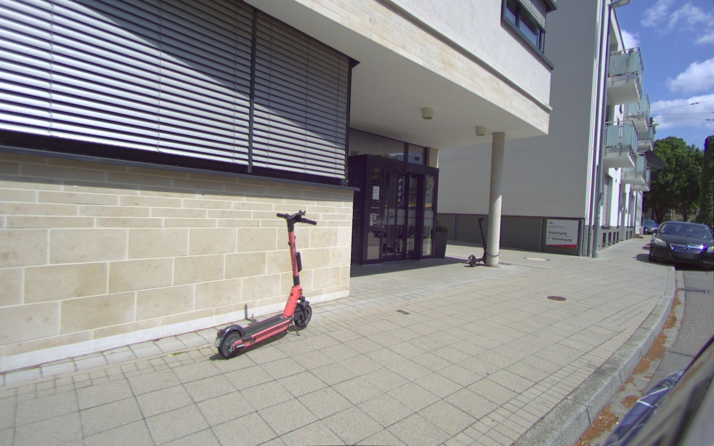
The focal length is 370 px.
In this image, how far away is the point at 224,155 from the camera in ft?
12.8

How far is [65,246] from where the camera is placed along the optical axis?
288 cm

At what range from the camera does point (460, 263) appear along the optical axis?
31.2 feet

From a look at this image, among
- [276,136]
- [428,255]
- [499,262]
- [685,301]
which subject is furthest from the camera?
[428,255]

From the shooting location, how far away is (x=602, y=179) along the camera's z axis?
15491mm

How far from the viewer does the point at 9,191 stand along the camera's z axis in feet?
8.60

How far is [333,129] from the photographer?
16.7 feet

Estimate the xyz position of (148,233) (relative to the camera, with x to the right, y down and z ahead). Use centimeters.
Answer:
(-185, 13, 336)

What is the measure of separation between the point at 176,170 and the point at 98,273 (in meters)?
1.09

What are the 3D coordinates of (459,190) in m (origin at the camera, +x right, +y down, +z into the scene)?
(5.53, -1.39, 19.05)

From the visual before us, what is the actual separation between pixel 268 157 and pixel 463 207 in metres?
15.9

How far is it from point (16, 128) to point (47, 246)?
848mm

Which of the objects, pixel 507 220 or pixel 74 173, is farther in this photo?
pixel 507 220

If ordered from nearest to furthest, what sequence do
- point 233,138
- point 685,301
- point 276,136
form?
point 233,138
point 276,136
point 685,301

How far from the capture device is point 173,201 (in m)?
3.50

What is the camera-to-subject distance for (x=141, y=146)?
3.30m

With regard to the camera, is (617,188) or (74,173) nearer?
(74,173)

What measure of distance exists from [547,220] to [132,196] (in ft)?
49.1

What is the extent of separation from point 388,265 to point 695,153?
194 feet

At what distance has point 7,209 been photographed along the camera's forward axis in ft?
8.62

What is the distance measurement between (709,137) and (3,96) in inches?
1734

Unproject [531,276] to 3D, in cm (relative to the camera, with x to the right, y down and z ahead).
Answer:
(387, 120, 798)

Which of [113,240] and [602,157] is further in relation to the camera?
[602,157]
